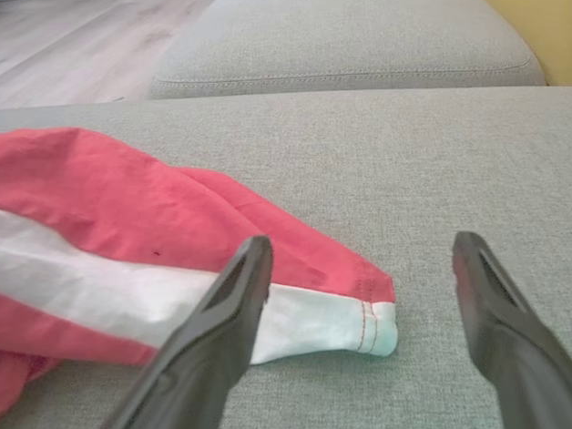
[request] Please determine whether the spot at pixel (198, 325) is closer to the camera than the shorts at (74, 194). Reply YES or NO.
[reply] YES.
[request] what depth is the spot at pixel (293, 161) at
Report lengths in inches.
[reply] 12.0
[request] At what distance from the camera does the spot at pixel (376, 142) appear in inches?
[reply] 12.5
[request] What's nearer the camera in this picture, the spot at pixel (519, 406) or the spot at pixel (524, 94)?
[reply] spot at pixel (519, 406)
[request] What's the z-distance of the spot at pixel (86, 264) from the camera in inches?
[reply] 7.5
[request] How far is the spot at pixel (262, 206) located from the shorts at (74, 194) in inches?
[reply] 3.2
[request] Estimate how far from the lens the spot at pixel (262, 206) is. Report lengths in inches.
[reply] 8.4
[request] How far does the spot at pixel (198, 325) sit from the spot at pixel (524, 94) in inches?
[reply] 15.8
